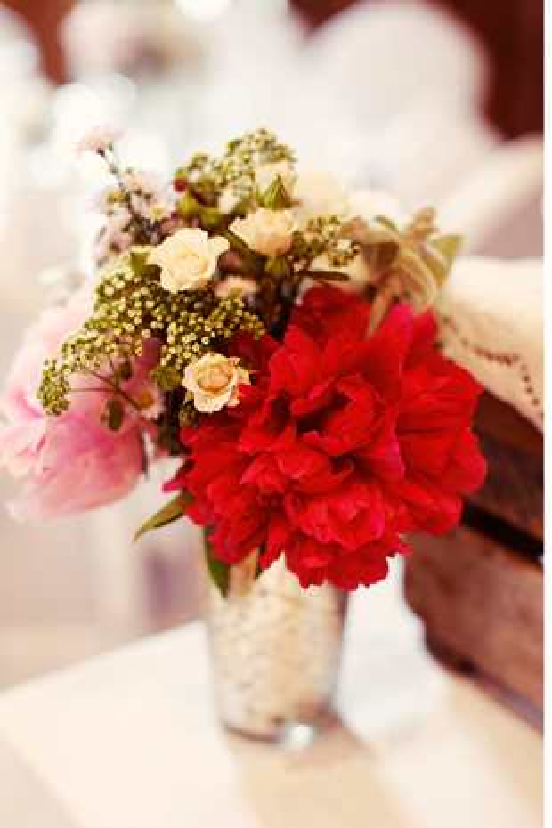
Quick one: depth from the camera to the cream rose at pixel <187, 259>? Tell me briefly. Around 64.1 cm.
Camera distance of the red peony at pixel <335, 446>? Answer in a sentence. The camera is 62.6 cm from the red peony at pixel <335, 446>.
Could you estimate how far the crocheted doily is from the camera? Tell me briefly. 75.2 cm.
